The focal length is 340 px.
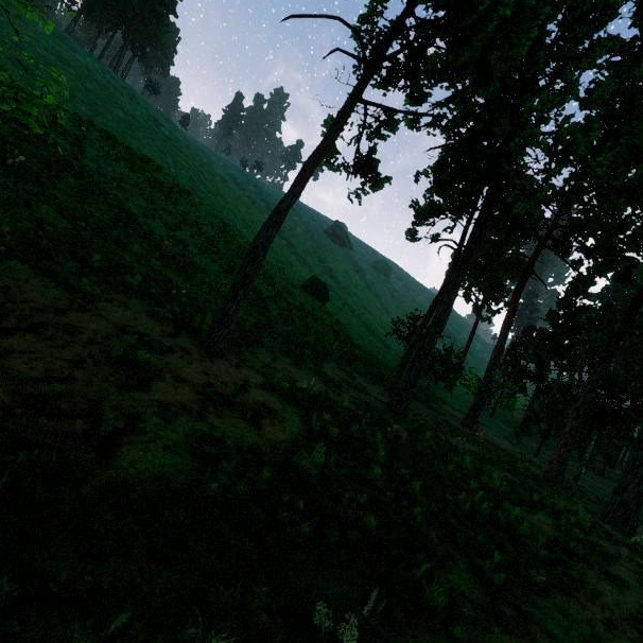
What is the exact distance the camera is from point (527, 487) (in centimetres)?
1332

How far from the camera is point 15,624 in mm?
2023

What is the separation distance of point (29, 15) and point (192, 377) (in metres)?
6.15

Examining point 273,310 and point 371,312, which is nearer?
point 273,310

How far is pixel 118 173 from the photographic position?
23043 mm

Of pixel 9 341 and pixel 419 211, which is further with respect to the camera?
pixel 419 211

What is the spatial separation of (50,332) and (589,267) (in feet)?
129

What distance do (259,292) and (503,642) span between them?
23095 millimetres

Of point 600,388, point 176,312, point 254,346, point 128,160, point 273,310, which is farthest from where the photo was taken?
point 600,388

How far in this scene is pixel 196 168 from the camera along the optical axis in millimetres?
60543

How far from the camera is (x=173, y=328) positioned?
1094cm

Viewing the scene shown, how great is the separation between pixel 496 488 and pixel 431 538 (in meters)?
6.12

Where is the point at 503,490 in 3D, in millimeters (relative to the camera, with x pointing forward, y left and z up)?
(10317, -5509, -5114)

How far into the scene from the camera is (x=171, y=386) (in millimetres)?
6379

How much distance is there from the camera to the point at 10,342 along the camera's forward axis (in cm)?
505

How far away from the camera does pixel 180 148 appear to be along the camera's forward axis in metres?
61.5

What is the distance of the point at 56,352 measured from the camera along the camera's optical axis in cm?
544

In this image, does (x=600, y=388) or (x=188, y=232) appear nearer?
(x=188, y=232)

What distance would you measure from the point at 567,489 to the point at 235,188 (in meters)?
76.9

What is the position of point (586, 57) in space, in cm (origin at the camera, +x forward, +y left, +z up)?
(1337, -1063, 1060)

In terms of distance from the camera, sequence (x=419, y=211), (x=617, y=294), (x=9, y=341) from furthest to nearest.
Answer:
(x=617, y=294)
(x=419, y=211)
(x=9, y=341)

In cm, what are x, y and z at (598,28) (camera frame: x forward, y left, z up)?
(1379, -1151, 1219)

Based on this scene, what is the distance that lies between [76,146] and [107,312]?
21152 millimetres
